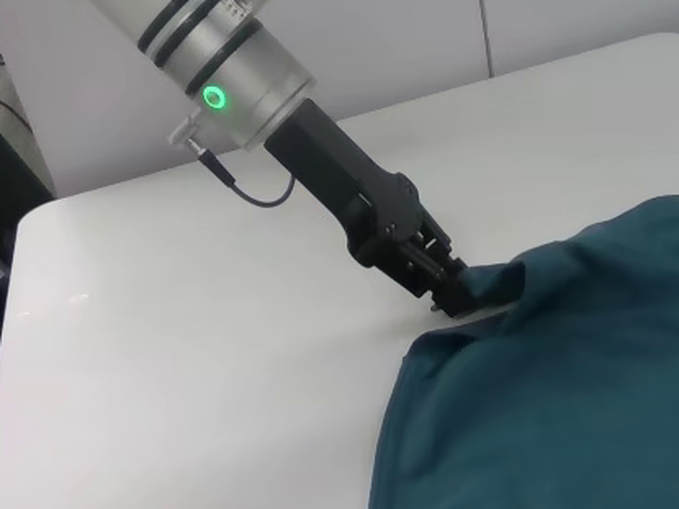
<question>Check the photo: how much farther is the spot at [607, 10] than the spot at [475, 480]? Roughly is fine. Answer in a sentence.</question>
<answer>Depth difference is 381 mm.</answer>
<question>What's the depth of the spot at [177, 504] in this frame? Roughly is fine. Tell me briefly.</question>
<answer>Close to 509 mm.</answer>
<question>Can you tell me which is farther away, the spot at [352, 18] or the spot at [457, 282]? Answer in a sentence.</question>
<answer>The spot at [352, 18] is the farther one.</answer>
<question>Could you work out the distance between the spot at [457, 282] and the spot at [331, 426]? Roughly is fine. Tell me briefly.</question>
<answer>Close to 108 mm.</answer>
